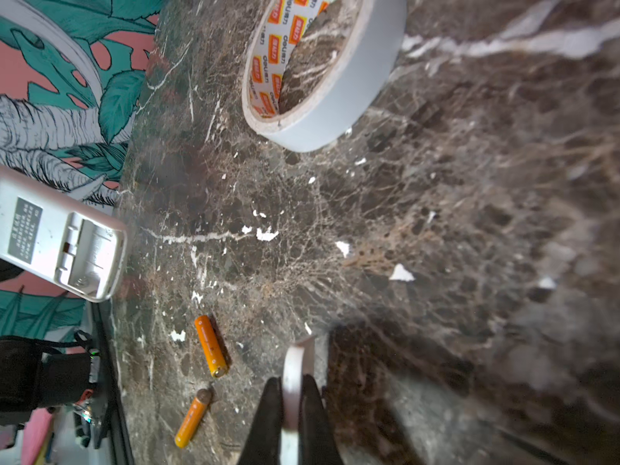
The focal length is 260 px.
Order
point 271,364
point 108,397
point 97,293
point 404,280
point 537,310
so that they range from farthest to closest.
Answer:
point 108,397 → point 97,293 → point 271,364 → point 404,280 → point 537,310

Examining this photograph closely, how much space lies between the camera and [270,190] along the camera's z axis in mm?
163

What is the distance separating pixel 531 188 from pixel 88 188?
0.734m

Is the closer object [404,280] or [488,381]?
[488,381]

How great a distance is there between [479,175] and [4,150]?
2.414 ft

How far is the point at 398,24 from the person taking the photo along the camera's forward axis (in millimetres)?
114

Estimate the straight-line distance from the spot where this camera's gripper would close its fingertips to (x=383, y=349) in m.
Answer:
0.039

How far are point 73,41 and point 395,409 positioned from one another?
756 millimetres

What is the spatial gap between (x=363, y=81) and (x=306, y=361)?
0.349 feet

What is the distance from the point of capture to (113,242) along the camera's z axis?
15.3 centimetres

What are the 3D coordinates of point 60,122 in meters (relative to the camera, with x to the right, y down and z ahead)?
(-0.508, -0.210, 0.493)

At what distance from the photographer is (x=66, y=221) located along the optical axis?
0.492ft

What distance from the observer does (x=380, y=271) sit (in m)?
0.105

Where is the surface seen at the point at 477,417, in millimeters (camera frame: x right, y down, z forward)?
(48, 50, 77)

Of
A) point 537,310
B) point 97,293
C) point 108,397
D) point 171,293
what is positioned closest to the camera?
point 537,310

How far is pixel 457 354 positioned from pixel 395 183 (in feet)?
0.197

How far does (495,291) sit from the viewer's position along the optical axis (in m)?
0.081

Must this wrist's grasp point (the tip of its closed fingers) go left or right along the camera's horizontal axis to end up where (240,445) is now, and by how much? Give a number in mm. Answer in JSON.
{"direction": "left", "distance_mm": 30}

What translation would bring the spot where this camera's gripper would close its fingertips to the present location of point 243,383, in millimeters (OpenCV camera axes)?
(-31, 30, 56)

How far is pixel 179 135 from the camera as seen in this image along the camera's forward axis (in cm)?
30.4

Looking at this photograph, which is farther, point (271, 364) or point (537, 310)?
point (271, 364)

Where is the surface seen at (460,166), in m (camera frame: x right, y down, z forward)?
(0.050, -0.021, 0.094)

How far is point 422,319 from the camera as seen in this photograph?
92 millimetres

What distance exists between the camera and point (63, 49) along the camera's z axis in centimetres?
47.8

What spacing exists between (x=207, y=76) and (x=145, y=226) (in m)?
0.201

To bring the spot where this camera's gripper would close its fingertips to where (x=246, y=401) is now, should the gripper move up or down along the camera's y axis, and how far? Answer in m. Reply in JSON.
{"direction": "down", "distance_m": 0.037}
